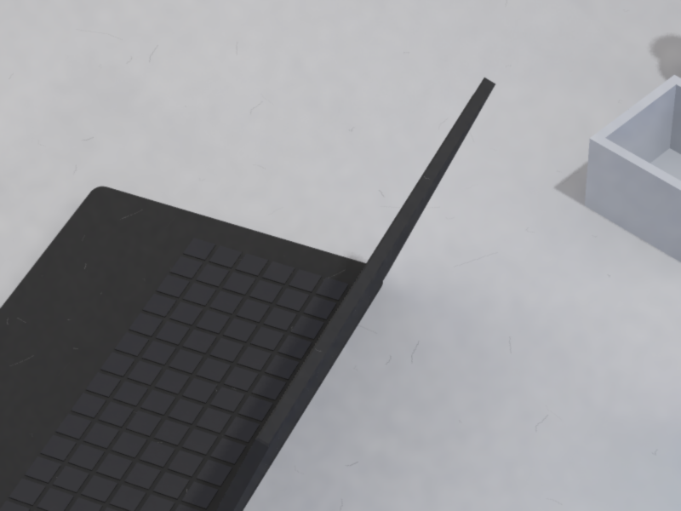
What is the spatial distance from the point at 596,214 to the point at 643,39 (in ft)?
0.634

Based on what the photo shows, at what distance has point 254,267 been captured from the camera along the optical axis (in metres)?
1.568

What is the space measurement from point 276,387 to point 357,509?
0.335 ft

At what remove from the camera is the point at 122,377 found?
150.0 cm

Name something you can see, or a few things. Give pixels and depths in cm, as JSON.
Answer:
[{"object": "laptop", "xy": [175, 350], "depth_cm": 151.6}]

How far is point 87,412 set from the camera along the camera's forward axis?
1477 millimetres

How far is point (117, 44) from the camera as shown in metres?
1.761

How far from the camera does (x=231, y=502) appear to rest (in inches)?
49.73

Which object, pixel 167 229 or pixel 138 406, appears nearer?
pixel 138 406

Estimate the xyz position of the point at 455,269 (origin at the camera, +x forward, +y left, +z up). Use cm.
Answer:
(158.3, -7.5, -0.9)

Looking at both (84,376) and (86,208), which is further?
(86,208)

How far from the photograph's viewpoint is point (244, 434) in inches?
57.56

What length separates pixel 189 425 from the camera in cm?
147.0

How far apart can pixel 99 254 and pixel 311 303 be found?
0.484 feet

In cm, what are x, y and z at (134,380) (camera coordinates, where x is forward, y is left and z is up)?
(149.7, 12.7, -7.7)

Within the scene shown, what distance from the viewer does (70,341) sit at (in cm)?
152.3

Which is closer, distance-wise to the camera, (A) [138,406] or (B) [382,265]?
(B) [382,265]

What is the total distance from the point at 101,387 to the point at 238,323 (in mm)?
99
